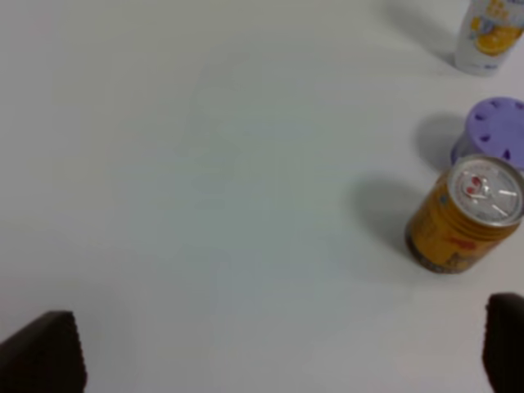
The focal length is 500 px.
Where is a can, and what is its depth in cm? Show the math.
Location: (472, 209)
Endpoints: (414, 256), (516, 171)
Size in pixels = √((516 − 414)² + (256 − 171)²) = 133 px
Physical size ≈ 10.3 cm
Distance from the camera = focal length × physical size ÷ size in pixels = 500 × 10.3 ÷ 133 = 38.7 cm
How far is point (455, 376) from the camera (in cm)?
38.0
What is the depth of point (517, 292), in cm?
42.4
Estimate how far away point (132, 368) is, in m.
0.357
